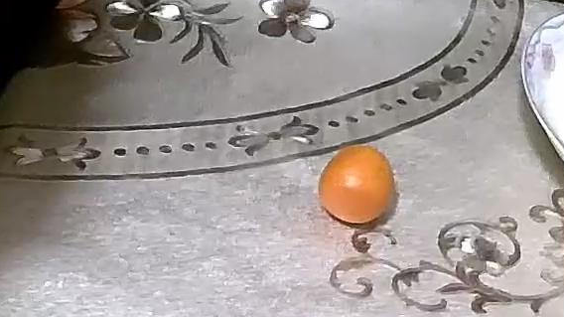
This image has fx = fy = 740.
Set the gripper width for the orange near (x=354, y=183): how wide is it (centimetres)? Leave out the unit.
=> 3.1
